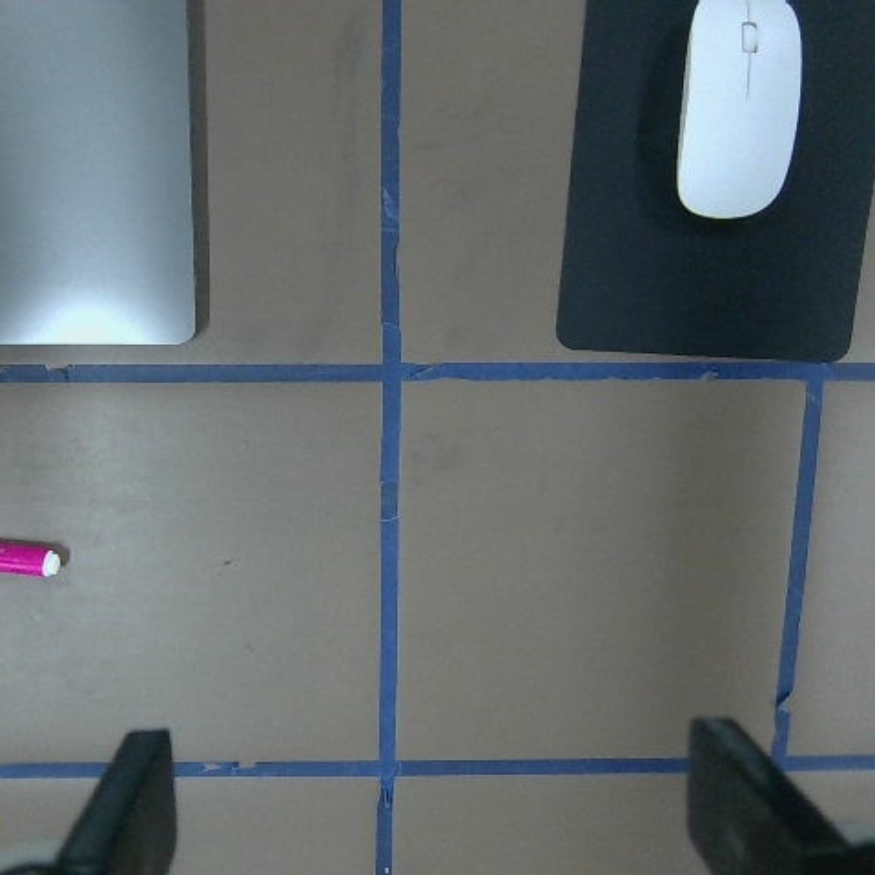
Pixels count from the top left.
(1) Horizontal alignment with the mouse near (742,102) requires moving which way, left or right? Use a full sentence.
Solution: To center on the mouse near (742,102), the arm must translate right.
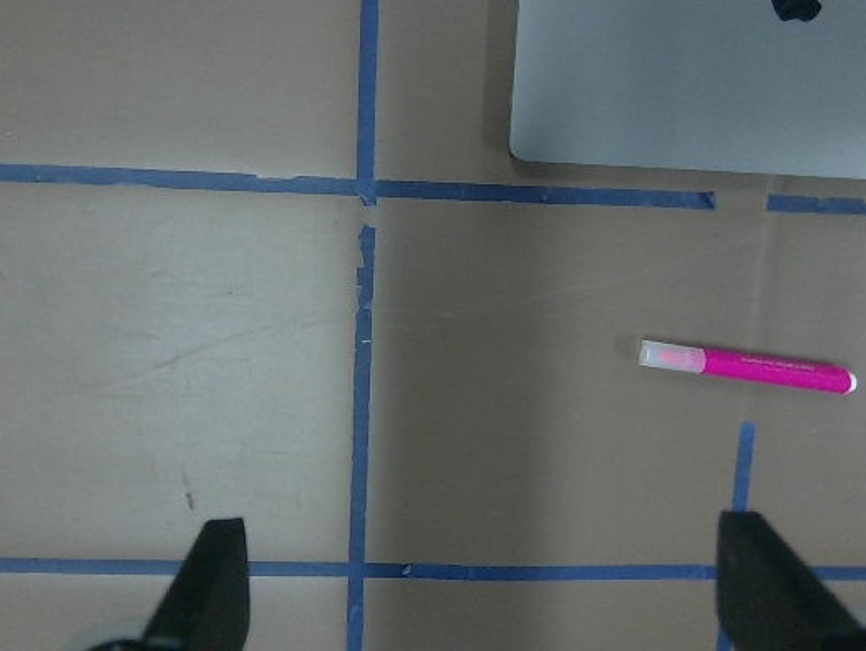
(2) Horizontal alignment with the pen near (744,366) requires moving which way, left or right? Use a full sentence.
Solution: To center on the pen near (744,366), the arm must translate right.
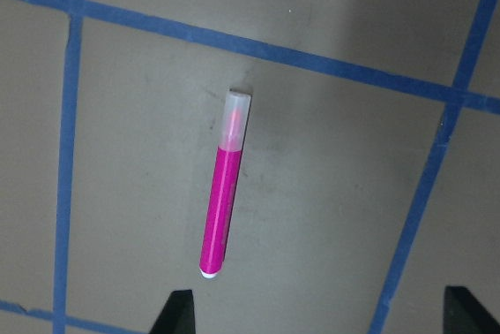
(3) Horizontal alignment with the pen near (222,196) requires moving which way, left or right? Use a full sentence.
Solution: To center on the pen near (222,196), the arm must translate left.
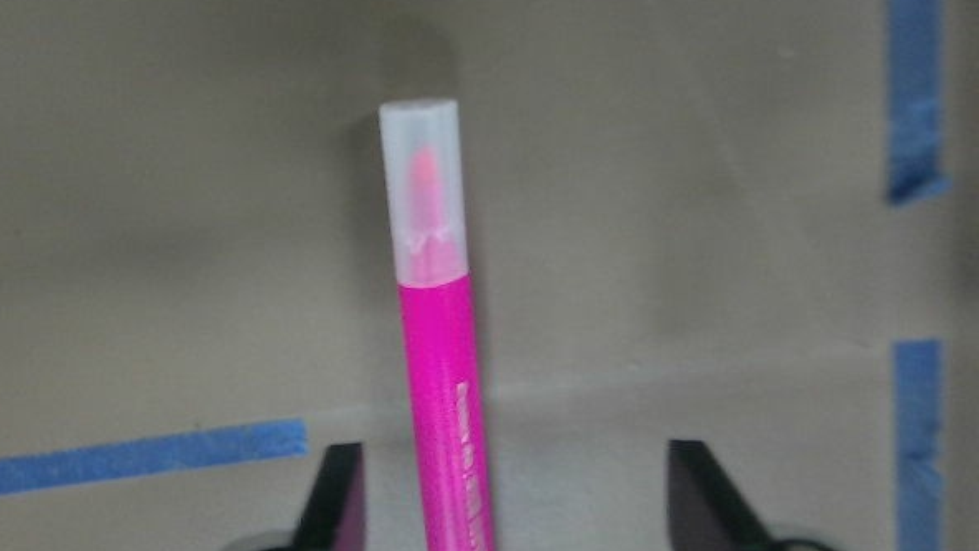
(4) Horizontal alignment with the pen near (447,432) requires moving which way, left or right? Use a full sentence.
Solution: To center on the pen near (447,432), the arm must translate left.
